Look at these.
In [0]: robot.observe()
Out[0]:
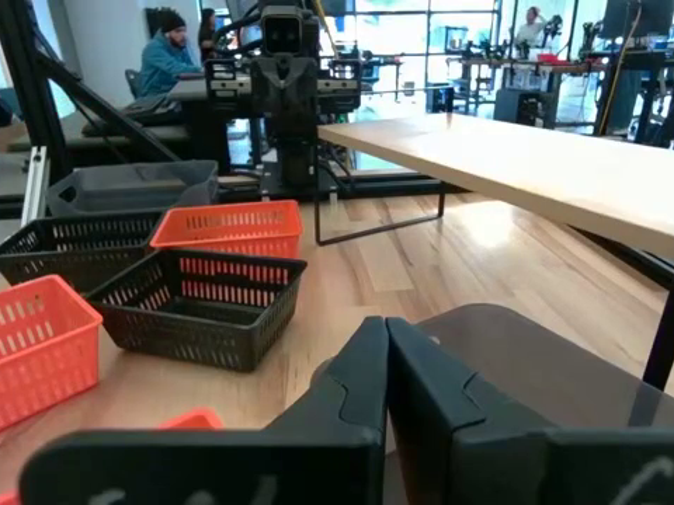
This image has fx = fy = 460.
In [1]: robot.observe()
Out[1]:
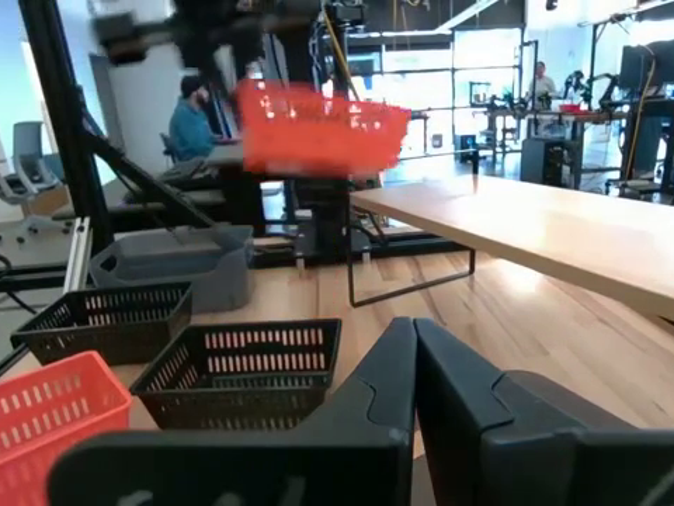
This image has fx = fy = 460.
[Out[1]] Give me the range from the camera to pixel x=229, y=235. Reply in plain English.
From the lens, pixel x=229, y=235 is about 27.3 inches away.
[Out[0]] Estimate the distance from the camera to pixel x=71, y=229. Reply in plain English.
Measured from the camera, pixel x=71, y=229 is 21.2 inches away.
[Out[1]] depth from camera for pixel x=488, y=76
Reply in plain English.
The picture puts pixel x=488, y=76 at a depth of 149.7 inches.
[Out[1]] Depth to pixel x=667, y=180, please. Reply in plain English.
Looking through the camera, pixel x=667, y=180 is about 136.0 inches away.
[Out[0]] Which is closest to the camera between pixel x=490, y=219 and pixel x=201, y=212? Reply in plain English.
Looking at pixel x=490, y=219 and pixel x=201, y=212, the camera sits closer to pixel x=201, y=212.
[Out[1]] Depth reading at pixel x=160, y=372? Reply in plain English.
The distance from the camera to pixel x=160, y=372 is 15.7 inches.
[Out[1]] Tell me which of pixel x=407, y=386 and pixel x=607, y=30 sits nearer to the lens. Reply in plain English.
When pixel x=407, y=386 and pixel x=607, y=30 are compared by distance to the camera, the closer is pixel x=407, y=386.
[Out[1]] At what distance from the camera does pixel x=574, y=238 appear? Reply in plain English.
Pixel x=574, y=238 sits 12.5 inches from the camera.
